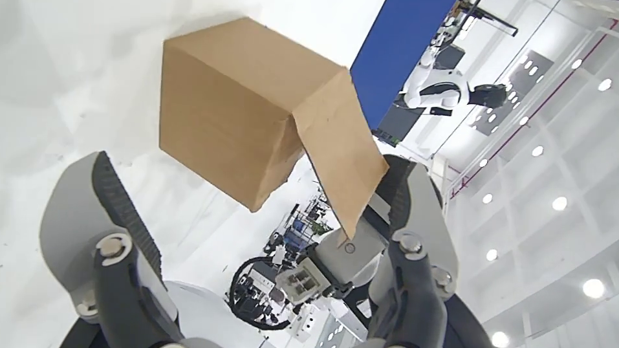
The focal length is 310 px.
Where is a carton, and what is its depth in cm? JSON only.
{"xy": [232, 121], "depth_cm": 16.6}
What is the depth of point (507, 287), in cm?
541.1
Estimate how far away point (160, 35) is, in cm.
15.6
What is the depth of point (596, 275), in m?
4.41
